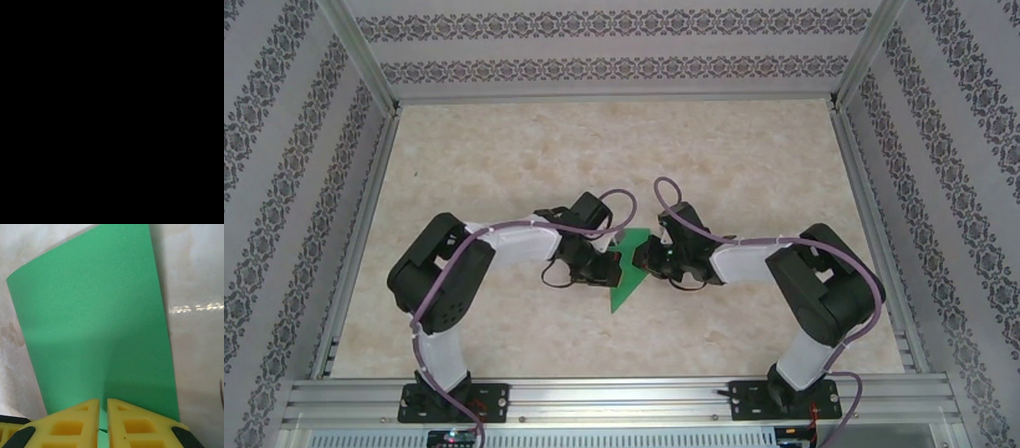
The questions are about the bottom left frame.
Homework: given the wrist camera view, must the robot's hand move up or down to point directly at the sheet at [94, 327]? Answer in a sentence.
Nudge it up.
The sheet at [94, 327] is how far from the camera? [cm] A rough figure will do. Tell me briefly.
About 9 cm.
